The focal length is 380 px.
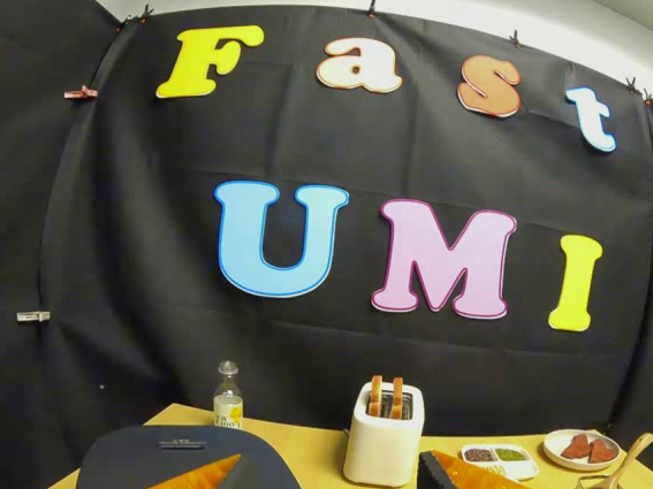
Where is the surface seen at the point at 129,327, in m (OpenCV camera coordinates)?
(-0.526, 0.233, 0.856)

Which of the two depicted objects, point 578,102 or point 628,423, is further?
point 578,102

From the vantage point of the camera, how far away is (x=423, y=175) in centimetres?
90.7

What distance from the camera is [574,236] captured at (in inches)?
33.98

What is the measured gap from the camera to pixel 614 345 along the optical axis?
81.7cm

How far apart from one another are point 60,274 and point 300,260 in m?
0.684

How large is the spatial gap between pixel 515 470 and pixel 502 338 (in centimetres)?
39.3

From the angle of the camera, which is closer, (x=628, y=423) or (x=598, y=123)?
(x=628, y=423)

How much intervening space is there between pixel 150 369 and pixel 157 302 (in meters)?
0.210

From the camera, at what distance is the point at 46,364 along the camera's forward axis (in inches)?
30.20

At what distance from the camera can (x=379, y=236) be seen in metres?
0.896

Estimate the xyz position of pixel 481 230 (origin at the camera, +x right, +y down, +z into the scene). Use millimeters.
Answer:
(400, -49, 894)

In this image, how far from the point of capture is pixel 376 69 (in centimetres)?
93.8

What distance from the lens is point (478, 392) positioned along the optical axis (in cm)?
81.9

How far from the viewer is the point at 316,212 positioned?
90.5 centimetres

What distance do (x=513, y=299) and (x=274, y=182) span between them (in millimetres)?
703

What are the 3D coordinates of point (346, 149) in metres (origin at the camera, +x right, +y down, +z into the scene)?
(0.049, -0.281, 0.921)

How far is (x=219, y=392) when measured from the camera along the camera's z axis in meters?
0.682

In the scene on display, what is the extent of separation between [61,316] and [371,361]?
85.9 cm

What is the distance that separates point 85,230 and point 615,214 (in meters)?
1.544
